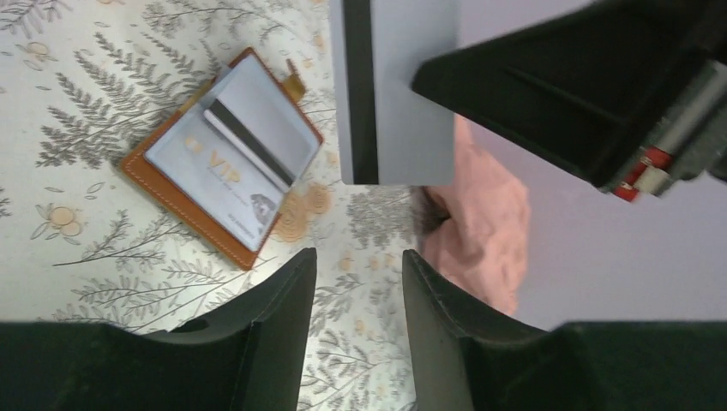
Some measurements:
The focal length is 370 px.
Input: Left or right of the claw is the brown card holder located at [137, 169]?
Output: left
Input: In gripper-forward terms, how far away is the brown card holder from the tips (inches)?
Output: 2.8 inches
